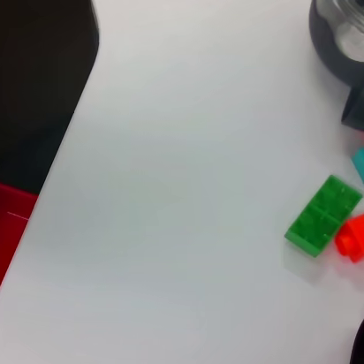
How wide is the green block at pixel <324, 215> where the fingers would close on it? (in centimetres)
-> 1.6 cm.
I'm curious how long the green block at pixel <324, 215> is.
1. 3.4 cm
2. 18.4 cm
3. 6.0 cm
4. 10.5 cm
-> 1.
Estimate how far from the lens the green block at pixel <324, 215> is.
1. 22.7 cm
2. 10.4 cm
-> 1.
